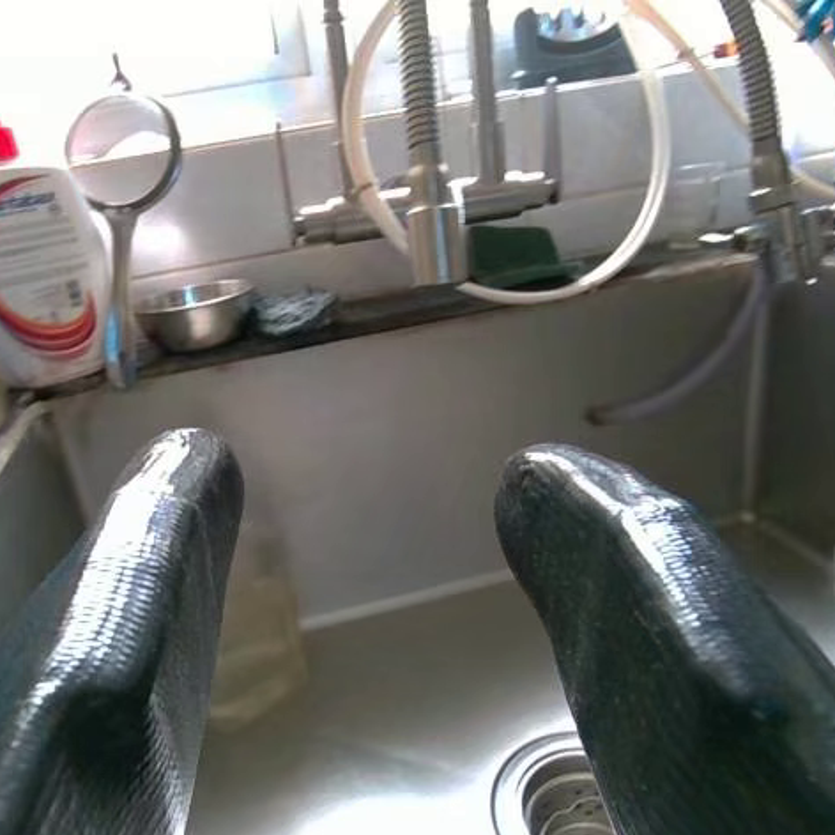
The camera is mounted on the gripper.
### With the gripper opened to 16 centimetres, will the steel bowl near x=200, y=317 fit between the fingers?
Yes

